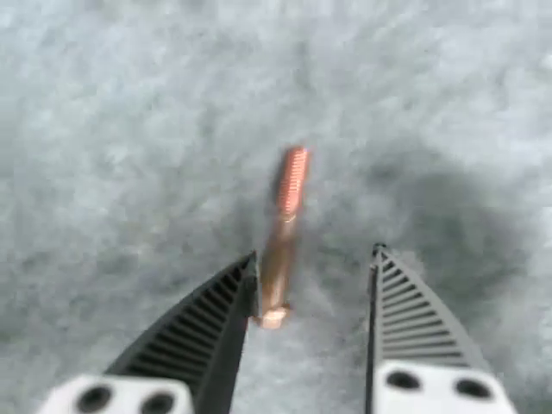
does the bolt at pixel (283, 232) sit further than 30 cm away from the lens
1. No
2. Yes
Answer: 1.
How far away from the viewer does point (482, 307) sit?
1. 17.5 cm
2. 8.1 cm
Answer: 1.
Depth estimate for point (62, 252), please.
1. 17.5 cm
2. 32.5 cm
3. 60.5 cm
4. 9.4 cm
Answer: 1.
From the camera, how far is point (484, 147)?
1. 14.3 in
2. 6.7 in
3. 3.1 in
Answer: 2.
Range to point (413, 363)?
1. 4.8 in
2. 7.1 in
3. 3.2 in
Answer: 3.
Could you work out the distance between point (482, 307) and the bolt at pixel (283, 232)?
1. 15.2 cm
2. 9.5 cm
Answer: 2.
